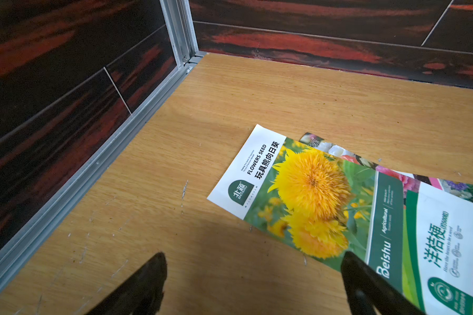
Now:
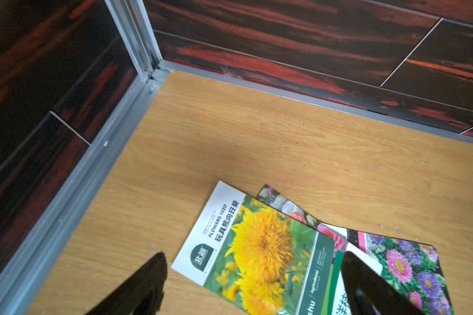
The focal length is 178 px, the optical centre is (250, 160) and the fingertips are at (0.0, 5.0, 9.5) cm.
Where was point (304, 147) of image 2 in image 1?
[344, 103]
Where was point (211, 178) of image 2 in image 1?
[247, 126]
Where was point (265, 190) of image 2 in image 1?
[306, 136]
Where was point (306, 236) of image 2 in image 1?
[363, 174]
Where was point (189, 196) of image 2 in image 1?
[224, 141]
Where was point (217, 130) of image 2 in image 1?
[251, 91]
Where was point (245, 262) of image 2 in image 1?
[292, 198]
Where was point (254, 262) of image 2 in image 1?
[302, 198]
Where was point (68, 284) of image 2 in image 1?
[98, 210]
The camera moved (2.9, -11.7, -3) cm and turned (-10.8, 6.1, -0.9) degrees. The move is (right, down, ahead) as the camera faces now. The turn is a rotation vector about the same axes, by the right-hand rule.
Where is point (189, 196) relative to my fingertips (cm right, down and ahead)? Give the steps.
Match in image 1: (224, 141)
Lens distortion: small
With the camera's turn undone = (224, 141) rotated by (10.8, -6.1, 0.9) degrees = (203, 104)
Parallax in y = 104 - 196 = -92 px
Pixels from centre = 104 - 160 = -56 px
Depth = (focal length * move down - pixels from centre * move ahead) / parallax = (178 * (-11.7) - (-56) * (-3)) / (-92) = (-2082.6 - 168) / (-92) = -2250.6 / (-92) = 24.5 cm
Right of the camera: about -8.5 cm
Down from the camera: about 4.8 cm
From the fingertips = (right, down, depth) - fingertips = (-8.5, 4.8, 24.5) - (0.0, 5.0, 9.5) = (-8.5, -0.2, 15.0) cm
Would the fingertips close on that exact spot? no
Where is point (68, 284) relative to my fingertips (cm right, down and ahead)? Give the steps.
Match in image 1: (98, 210)
Lens distortion: small
With the camera's turn undone = (98, 210) rotated by (10.8, -6.1, 0.9) degrees = (68, 176)
Parallax in y = 176 - 284 = -108 px
Pixels from centre = 176 - 160 = 16 px
Depth = (focal length * move down - pixels from centre * move ahead) / parallax = (178 * (-11.7) - 16 * (-3)) / (-108) = (-2082.6 - (-48)) / (-108) = -2034.6 / (-108) = 18.8 cm
Right of the camera: about -19.4 cm
Down from the camera: about 12.3 cm
From the fingertips = (right, down, depth) - fingertips = (-19.4, 12.3, 18.8) - (0.0, 5.0, 9.5) = (-19.4, 7.3, 9.3) cm
Would the fingertips close on that exact spot? no
